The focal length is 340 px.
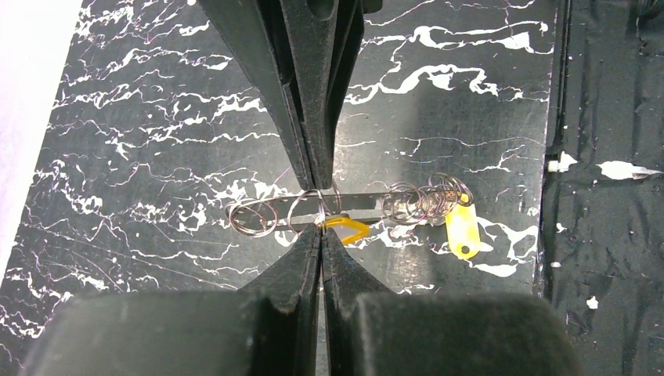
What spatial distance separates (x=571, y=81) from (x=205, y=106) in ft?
1.181

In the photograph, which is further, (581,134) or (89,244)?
(89,244)

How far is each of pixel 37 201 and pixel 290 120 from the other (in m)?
0.596

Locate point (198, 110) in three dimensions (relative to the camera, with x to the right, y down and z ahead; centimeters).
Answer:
(-15.3, -9.6, 40.5)

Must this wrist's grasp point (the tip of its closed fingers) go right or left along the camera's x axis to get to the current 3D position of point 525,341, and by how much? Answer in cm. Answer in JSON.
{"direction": "right", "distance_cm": 2.1}

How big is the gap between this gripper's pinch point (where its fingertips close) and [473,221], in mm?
153

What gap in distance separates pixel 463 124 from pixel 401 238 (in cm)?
10.5

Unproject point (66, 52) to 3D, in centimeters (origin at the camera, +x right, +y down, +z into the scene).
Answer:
(-44.7, -23.9, 57.5)

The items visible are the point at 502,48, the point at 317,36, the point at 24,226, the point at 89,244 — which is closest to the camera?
the point at 317,36

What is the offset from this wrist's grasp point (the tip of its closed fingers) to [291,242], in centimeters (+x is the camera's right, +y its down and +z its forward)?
(-3.0, 3.0, 16.8)

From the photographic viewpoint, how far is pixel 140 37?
488 mm

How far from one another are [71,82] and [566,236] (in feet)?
2.279

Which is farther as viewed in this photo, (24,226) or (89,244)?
(24,226)

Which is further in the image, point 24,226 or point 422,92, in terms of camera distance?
point 24,226

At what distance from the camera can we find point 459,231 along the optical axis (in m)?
0.255

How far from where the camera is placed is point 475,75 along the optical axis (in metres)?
0.274

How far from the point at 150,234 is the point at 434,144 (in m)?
0.335

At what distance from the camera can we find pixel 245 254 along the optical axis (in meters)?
0.337

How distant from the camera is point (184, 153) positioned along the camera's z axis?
15.85 inches

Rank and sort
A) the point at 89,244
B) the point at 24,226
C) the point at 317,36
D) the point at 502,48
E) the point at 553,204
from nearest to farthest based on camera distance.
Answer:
the point at 317,36
the point at 553,204
the point at 502,48
the point at 89,244
the point at 24,226

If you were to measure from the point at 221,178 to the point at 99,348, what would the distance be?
0.352m

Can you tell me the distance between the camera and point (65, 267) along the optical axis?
0.460m

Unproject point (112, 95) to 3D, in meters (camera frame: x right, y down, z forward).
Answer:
(-0.312, -0.139, 0.490)

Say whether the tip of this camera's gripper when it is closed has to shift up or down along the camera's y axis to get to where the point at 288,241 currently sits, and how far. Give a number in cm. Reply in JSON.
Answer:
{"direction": "down", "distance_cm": 3.0}

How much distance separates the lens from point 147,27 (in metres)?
0.485

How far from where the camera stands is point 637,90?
0.229 meters

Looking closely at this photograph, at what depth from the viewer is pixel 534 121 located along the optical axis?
250mm
